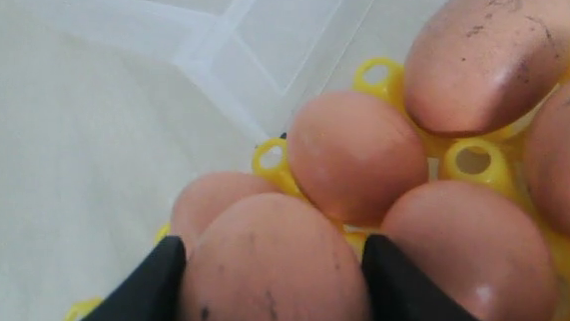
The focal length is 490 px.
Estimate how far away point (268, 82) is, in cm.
24.1
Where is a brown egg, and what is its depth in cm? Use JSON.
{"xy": [275, 315], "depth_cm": 8.5}
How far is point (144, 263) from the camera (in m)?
0.102
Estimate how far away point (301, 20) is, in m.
0.246
